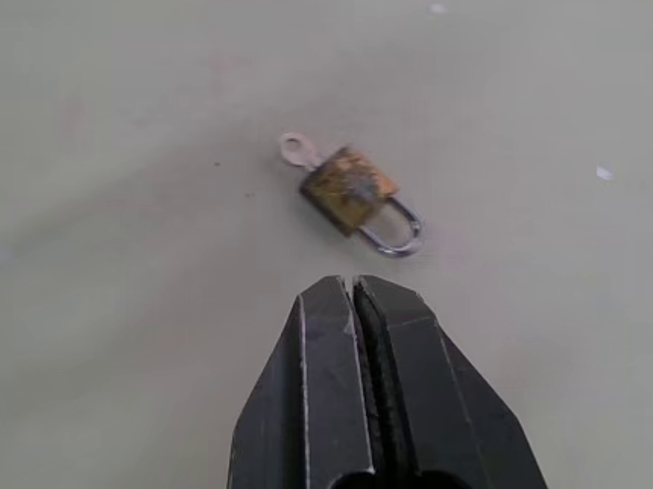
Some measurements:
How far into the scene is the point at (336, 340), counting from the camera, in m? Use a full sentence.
Measured from the camera, the point at (336, 340) is 0.072m away.

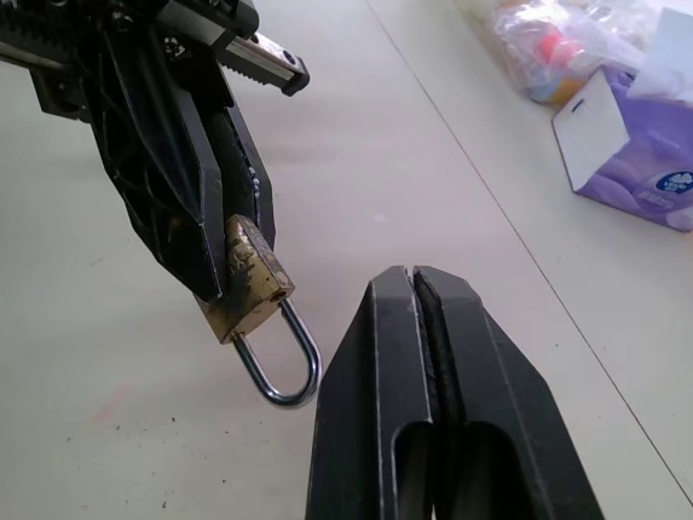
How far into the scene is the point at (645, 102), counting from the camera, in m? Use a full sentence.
Measured from the camera, the point at (645, 102) is 0.322m away.

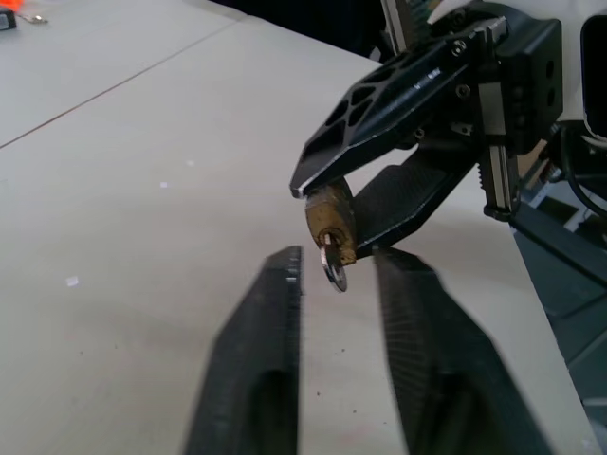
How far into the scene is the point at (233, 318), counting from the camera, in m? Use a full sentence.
Measured from the camera, the point at (233, 318) is 0.070m away.

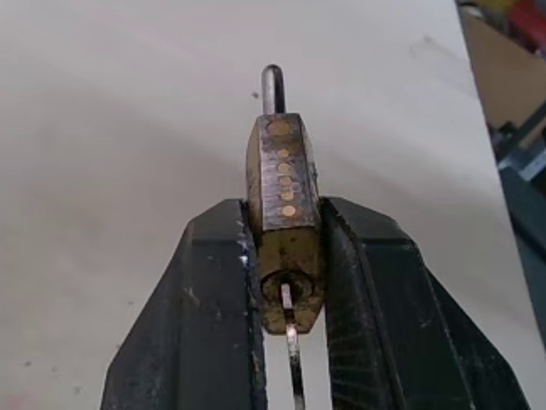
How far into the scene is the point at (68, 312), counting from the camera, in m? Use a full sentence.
Measured from the camera, the point at (68, 312) is 0.163m away.

